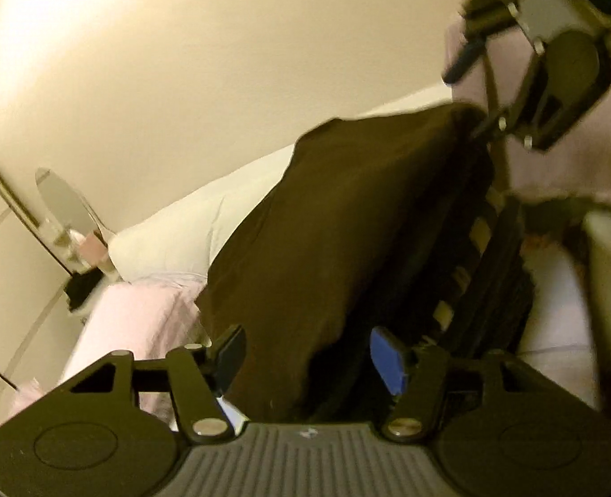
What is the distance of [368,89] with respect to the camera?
771 millimetres

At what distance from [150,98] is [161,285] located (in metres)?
0.582

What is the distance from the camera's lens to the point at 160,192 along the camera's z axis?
1.152 m

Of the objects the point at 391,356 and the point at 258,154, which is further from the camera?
the point at 258,154

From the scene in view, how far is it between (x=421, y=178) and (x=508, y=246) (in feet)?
0.564

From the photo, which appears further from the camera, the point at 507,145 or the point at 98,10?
the point at 98,10

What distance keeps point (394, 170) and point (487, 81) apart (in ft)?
1.135

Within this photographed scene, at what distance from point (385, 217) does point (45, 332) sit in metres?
1.876

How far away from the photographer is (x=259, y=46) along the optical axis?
0.749 metres

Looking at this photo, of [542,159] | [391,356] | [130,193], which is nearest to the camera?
[391,356]

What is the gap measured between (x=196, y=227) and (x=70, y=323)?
3.954ft

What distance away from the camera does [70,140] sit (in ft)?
3.421

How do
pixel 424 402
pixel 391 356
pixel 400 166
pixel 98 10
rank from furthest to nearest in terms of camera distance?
pixel 98 10 > pixel 400 166 > pixel 391 356 > pixel 424 402

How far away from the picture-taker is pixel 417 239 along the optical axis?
0.242 meters

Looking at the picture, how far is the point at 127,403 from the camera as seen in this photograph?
6.2 cm

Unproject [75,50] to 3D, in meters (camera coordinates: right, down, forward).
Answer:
(-0.786, -0.681, 0.783)

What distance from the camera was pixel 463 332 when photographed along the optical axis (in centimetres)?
28.8

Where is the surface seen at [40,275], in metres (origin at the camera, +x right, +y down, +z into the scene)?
(-1.435, 0.135, 1.390)

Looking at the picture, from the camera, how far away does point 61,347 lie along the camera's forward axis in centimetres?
138.7

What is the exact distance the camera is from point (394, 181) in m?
0.232

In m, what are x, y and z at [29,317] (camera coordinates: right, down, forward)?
(-1.461, 0.345, 1.287)

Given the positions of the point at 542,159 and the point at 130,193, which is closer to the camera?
the point at 542,159

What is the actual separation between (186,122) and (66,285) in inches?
45.70
